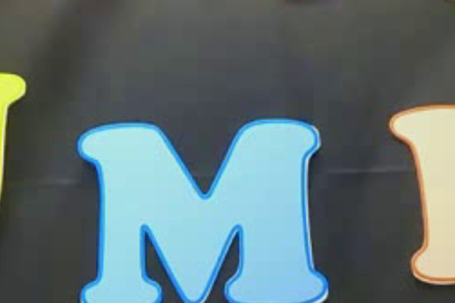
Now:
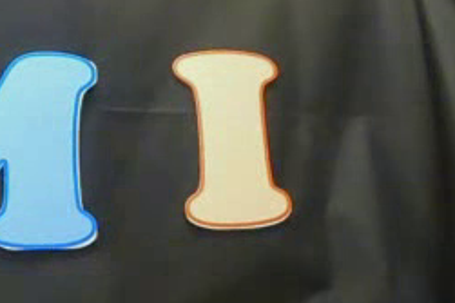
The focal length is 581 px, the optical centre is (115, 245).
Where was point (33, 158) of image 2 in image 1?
[266, 223]
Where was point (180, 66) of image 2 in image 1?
[397, 124]
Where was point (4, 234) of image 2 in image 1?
[240, 296]
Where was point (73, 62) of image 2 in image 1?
[297, 128]
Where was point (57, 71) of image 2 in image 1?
[282, 138]
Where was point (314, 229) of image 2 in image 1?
out of view
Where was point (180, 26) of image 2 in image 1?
[392, 83]
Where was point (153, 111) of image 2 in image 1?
[374, 171]
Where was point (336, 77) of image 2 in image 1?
out of view
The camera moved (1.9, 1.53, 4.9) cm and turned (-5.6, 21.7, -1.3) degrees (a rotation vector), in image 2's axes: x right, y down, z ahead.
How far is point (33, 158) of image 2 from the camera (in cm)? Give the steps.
Match in image 1: (266, 223)
Lens distortion: too large to triangulate
Depth by eye ≈ 75.7 cm
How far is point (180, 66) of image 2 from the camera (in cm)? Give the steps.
Match in image 1: (397, 124)
Lens distortion: too large to triangulate
Depth by eye ≈ 80.6 cm
